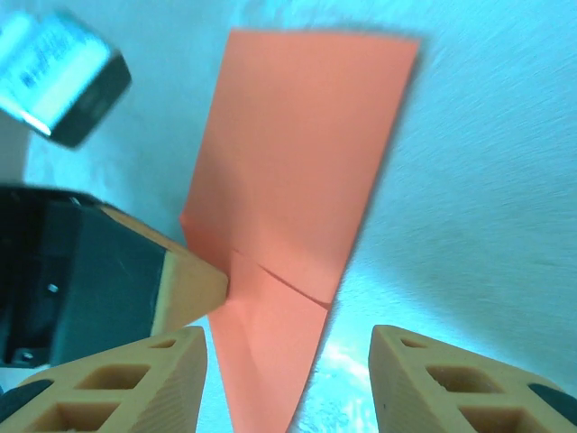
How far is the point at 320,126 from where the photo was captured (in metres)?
0.14

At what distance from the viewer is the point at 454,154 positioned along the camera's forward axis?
0.11m

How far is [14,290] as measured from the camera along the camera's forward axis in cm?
12.5

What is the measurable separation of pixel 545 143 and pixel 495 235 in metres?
0.03

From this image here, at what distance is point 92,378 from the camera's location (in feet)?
0.22

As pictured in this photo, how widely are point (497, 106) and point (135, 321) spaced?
14.4 cm

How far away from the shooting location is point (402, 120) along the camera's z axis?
4.86 inches

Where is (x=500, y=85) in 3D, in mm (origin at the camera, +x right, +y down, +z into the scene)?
(65, -39, 106)

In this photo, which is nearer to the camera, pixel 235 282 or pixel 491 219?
pixel 491 219

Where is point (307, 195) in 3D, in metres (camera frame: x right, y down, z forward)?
(0.009, -0.008, 0.146)

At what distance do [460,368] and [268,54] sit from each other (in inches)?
5.58

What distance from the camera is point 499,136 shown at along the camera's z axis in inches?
4.19

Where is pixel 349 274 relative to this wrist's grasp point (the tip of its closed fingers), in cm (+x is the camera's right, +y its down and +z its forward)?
(2.3, -1.1, 4.1)

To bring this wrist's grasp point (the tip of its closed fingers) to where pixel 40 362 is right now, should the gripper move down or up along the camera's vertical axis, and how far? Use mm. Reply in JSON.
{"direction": "down", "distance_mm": 20}

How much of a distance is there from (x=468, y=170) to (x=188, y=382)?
0.328ft

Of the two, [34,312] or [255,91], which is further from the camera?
[255,91]

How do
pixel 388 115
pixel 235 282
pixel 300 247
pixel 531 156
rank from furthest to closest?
pixel 235 282
pixel 300 247
pixel 388 115
pixel 531 156

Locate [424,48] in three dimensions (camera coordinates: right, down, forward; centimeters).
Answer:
(4.7, -5.6, 11.9)

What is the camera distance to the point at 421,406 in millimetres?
60

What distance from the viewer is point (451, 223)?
0.11 m

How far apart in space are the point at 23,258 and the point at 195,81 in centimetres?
11.5

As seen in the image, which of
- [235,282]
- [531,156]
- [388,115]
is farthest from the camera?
[235,282]

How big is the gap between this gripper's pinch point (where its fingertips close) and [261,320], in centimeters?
6.7

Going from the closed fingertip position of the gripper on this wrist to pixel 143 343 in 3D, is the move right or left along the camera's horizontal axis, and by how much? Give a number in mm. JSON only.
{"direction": "left", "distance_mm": 33}

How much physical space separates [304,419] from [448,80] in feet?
0.46

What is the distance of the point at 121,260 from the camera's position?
5.21 inches
